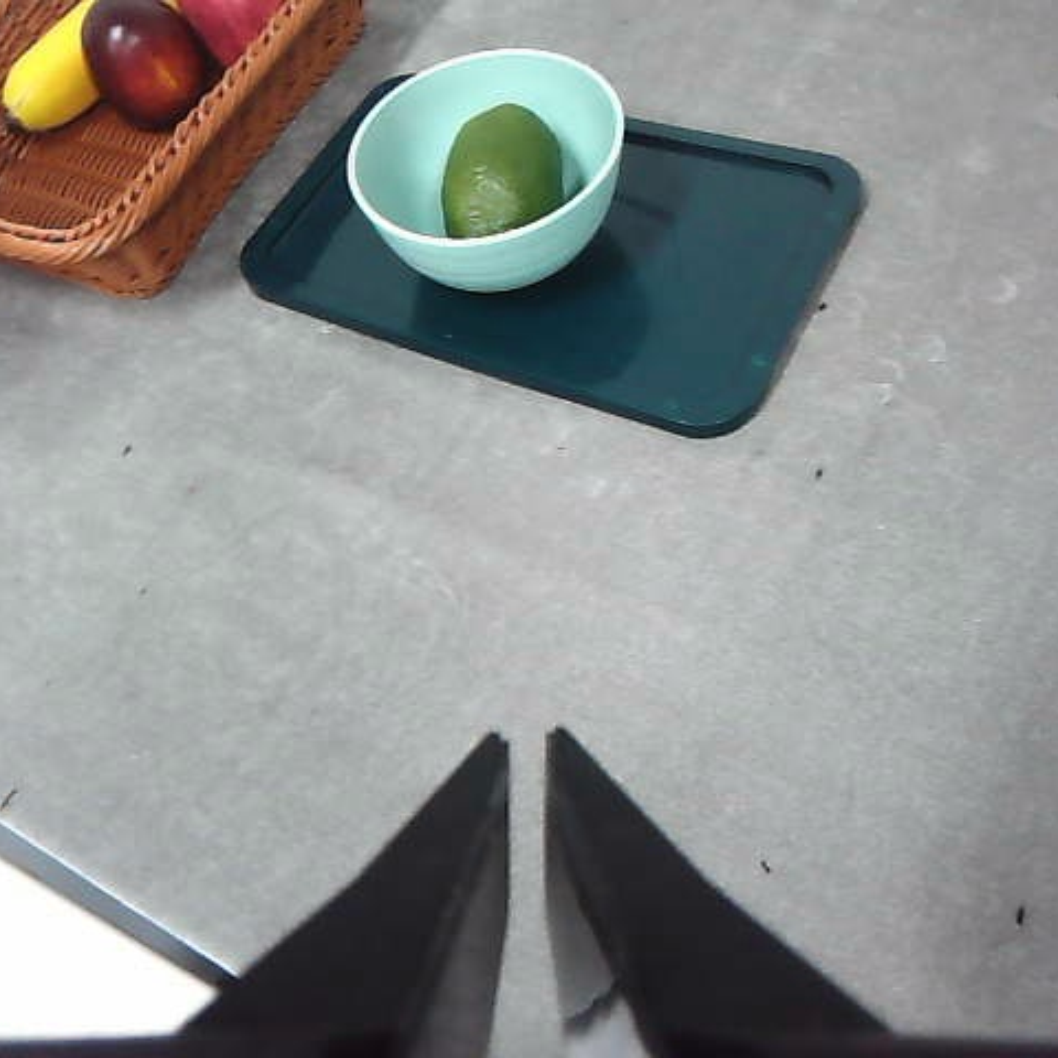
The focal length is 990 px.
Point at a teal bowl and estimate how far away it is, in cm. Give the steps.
Location: (400, 148)
Edges: (347, 169), (616, 169)
Apparent size = 616 − 347 = 269 px
Physical size ≈ 11.4 cm
Depth = focal length × physical size / apparent size = 990 × 11.4 / 269 = 42.0 cm
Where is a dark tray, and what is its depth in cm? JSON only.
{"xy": [673, 318], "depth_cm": 43.7}
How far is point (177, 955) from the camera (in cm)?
33.2
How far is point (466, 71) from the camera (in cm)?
45.9
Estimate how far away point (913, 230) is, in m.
0.45
